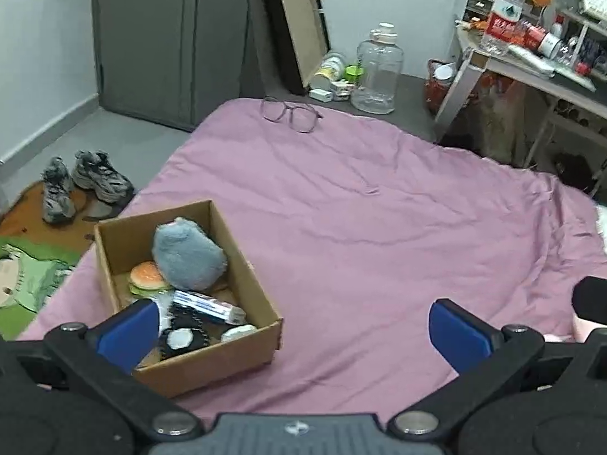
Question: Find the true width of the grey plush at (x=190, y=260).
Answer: approximately 0.095 m

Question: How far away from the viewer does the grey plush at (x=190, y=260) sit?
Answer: approximately 0.464 m

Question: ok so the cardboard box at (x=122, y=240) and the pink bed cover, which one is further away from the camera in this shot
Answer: the pink bed cover

